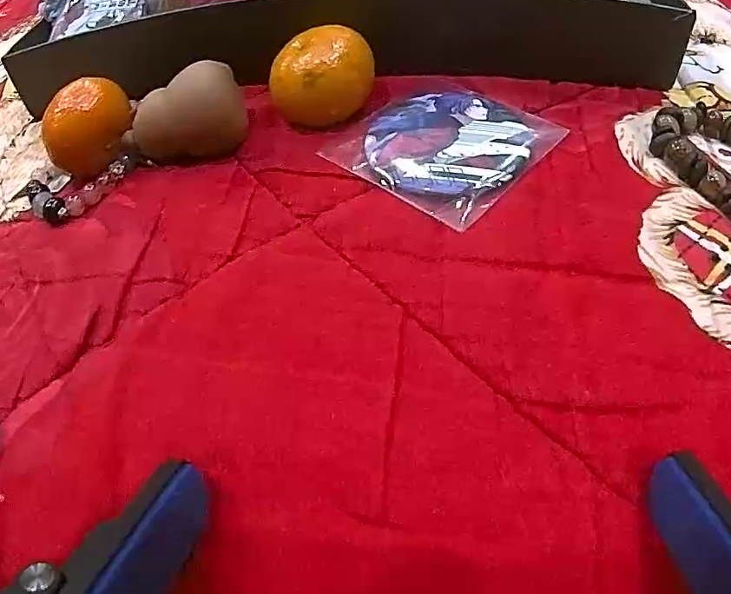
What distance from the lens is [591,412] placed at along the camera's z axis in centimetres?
11.2

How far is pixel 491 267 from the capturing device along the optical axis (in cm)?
14.1

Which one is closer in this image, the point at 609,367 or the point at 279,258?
the point at 609,367

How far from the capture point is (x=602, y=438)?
108 millimetres

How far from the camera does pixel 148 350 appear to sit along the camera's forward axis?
5.35 inches

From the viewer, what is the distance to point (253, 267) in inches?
5.91

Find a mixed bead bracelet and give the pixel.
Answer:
(85, 194)

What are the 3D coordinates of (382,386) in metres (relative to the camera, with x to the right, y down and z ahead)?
(0.004, 0.021, 0.123)

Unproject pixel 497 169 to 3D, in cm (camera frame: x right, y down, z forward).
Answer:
(4.1, -4.0, 16.0)

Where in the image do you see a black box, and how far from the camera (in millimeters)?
(445, 29), 185 millimeters

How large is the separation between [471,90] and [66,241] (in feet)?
0.525

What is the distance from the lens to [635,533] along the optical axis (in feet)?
0.309

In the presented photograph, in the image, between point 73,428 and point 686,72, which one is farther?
point 686,72

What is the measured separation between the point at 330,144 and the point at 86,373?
4.27 inches

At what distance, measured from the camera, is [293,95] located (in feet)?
0.573

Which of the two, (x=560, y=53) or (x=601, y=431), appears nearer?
(x=601, y=431)

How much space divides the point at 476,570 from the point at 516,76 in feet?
0.598

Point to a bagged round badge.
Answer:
(445,146)

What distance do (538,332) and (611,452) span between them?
3.5cm

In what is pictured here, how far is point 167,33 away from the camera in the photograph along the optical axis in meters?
0.192
